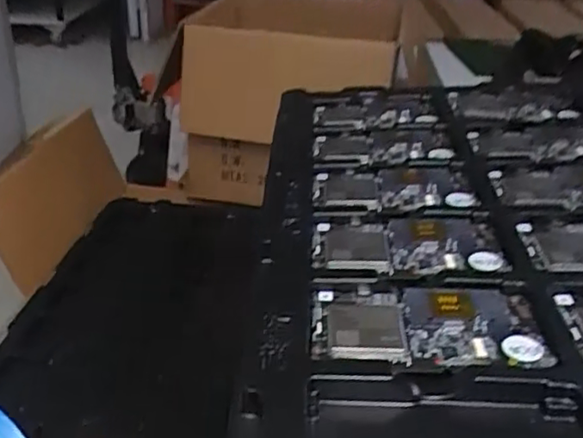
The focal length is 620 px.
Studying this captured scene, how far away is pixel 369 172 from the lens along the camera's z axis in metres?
0.545

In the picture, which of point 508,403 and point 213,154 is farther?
point 213,154

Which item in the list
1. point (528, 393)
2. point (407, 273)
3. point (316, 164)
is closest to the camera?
point (528, 393)

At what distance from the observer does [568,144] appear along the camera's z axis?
564 millimetres

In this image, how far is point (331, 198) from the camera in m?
0.492

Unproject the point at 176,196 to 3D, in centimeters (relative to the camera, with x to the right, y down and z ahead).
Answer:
(-22.4, -4.5, 121.4)

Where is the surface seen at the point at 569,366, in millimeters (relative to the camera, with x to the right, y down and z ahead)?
(144, 76, 328)

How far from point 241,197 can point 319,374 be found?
2.970 feet

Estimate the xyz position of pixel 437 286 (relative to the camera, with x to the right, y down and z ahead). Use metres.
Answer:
(0.090, 0.042, 0.389)

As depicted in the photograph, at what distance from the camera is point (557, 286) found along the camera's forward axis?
1.262 ft

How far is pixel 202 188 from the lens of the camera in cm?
126.4

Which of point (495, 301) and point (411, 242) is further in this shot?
point (411, 242)

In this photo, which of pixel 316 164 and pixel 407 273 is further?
pixel 316 164

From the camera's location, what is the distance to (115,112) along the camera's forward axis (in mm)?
2058

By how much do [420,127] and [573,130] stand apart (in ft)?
0.454

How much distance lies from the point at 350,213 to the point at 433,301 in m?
0.115

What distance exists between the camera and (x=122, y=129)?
2.099 meters

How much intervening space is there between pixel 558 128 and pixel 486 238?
0.734ft

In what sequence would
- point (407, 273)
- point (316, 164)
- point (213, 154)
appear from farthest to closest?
point (213, 154)
point (316, 164)
point (407, 273)

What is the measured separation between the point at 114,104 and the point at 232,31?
102.8 centimetres

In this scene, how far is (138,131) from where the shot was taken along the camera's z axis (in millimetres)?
2037

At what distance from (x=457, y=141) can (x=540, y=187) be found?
10.7 cm

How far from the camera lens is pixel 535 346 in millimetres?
344
